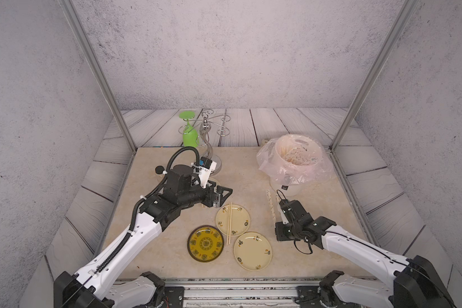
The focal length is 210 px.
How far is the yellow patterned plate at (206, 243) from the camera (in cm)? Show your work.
Endpoints: (206, 225), (206, 261)
Physical size ≈ 14.5 cm
Apparent size = 261 − 225 = 36 px
Distance from the camera = focal length × physical size / apparent size = 210 × 14.5 / 36 = 84.6 cm
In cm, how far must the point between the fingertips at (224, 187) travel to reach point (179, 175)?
22.5
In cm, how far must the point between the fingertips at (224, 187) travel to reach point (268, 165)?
25.5
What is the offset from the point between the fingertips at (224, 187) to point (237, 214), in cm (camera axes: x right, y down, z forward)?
6.0, 14.4, 21.2
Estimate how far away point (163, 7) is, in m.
0.76
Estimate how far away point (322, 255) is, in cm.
84.5
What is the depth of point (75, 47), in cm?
79.7
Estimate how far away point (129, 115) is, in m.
1.10
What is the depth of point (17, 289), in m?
0.56
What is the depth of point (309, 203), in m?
1.00
